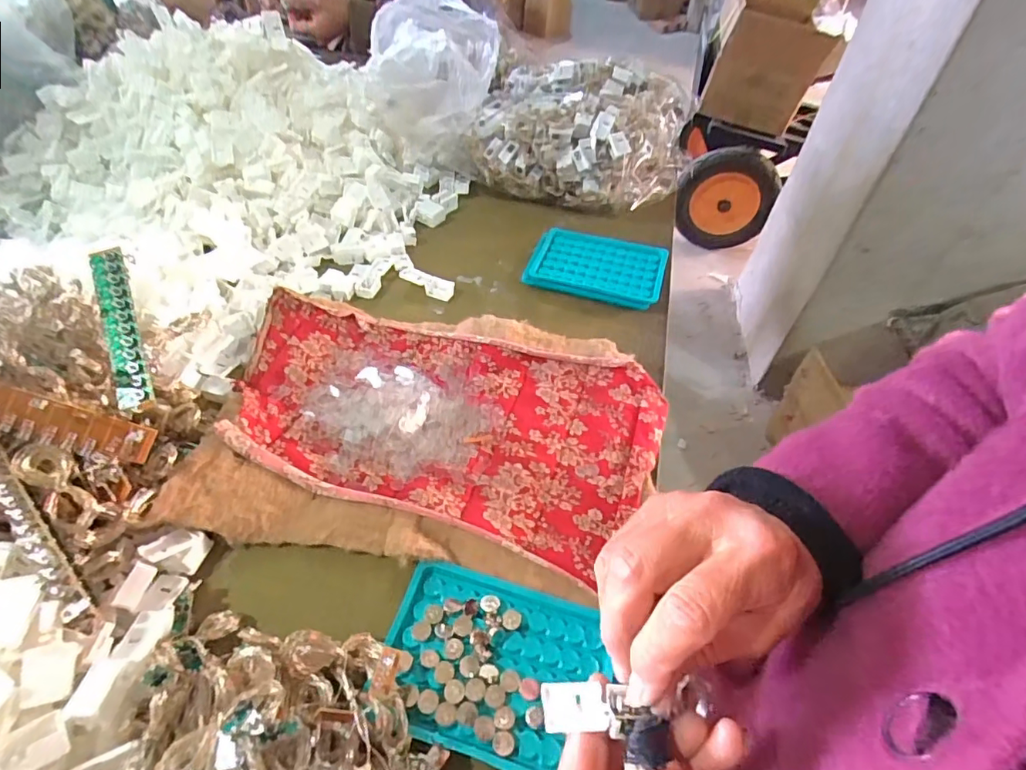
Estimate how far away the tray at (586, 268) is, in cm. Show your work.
Edges: (532, 254), (663, 282)
Real size ≈ 14.2 cm
Apparent size = sqrt((663 - 532)^2 + (282 - 254)^2) = 134 px
Focal length ≈ 540 px
Distance = focal length * real size / apparent size = 540 * 14.2 / 134 = 57.2 cm
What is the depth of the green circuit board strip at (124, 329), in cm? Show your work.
Edges: (106, 249), (137, 409)
Real size ≈ 11.1 cm
Apparent size = sqrt((137 - 106)^2 + (409 - 249)^2) = 163 px
Distance = focal length * real size / apparent size = 540 * 11.1 / 163 = 36.8 cm
